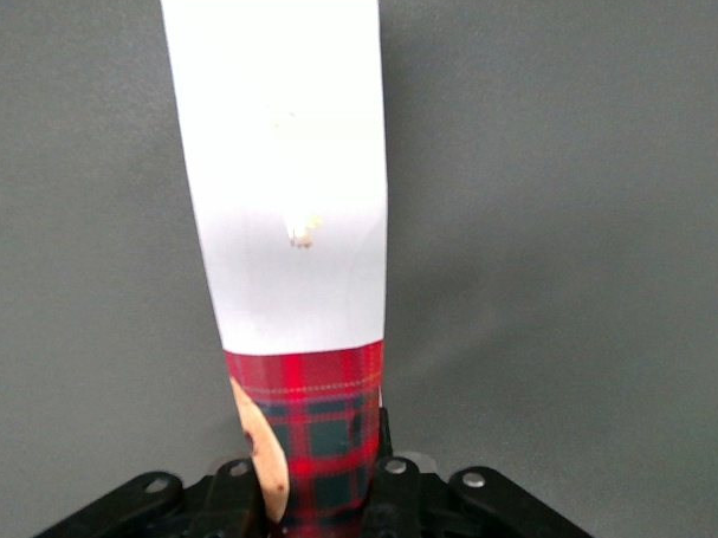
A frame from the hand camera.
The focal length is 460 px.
**Question:** whats closer to the camera the spot at pixel x=144, y=497 or the spot at pixel x=144, y=78
Tell me briefly.
**Answer:** Looks like the spot at pixel x=144, y=497.

**Question:** What is the true 3D distance from the spot at pixel x=244, y=218 to the spot at pixel x=144, y=78, in centimeters? Tell me briefly.
**Answer:** Somewhere around 11.0cm.

**Question:** Give me the depth of the spot at pixel x=361, y=173. (in centimeters) Tell me briefly.
**Answer:** 9.3cm, roughly.

